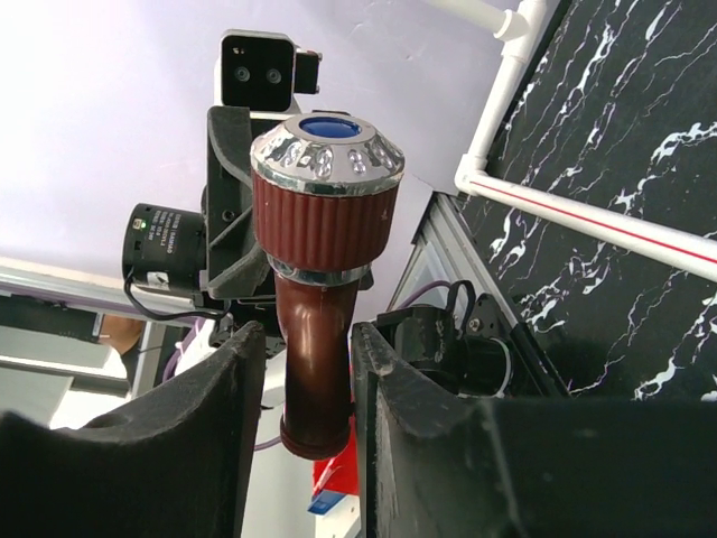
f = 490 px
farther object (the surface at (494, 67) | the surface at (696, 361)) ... surface at (494, 67)
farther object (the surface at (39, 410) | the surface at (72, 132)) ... surface at (39, 410)
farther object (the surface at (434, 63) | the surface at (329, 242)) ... surface at (434, 63)
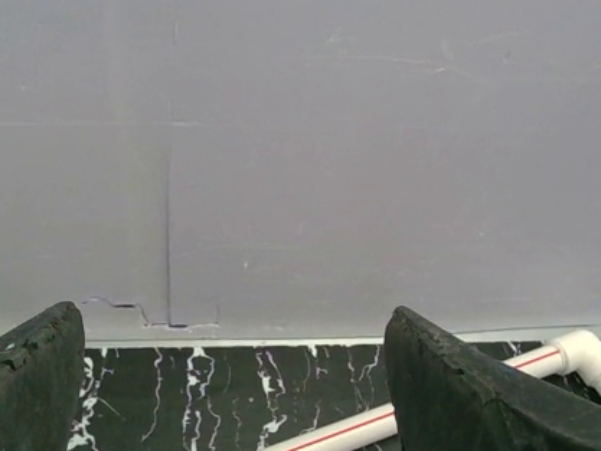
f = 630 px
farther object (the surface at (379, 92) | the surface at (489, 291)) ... surface at (489, 291)
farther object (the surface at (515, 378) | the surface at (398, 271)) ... surface at (398, 271)
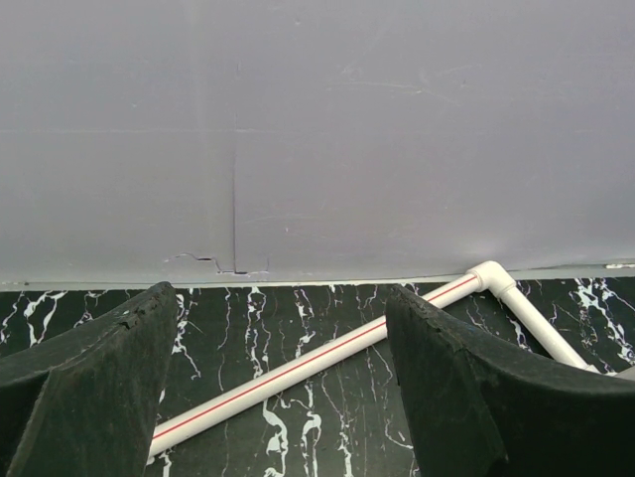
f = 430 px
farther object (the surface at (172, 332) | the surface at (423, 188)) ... surface at (423, 188)
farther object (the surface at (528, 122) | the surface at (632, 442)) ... surface at (528, 122)
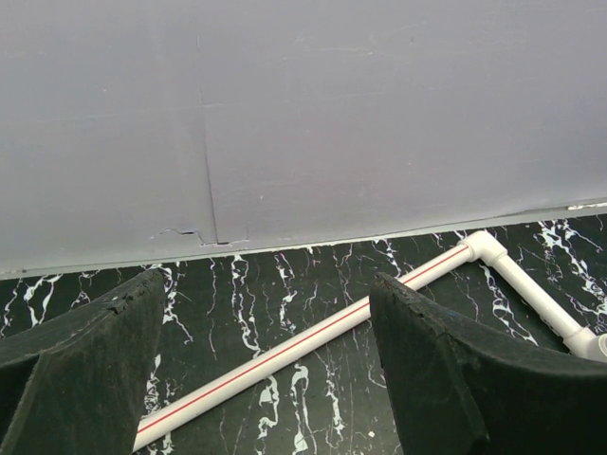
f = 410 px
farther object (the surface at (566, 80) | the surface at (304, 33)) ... surface at (566, 80)
